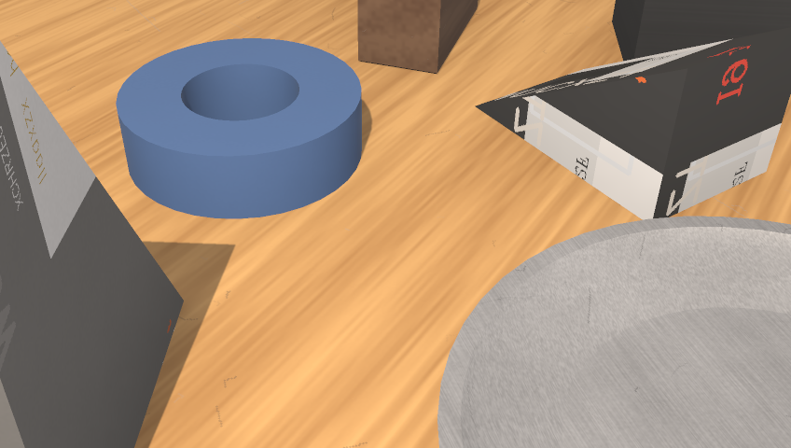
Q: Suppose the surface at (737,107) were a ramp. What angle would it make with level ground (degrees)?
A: 90°
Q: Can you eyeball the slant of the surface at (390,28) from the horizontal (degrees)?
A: 90°
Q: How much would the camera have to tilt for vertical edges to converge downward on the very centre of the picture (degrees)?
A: 53°
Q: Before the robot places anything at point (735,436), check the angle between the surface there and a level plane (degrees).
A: 0°
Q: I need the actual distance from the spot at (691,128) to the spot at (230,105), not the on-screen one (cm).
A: 13.0 centimetres
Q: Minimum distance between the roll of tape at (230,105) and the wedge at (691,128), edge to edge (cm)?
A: 3.9 centimetres
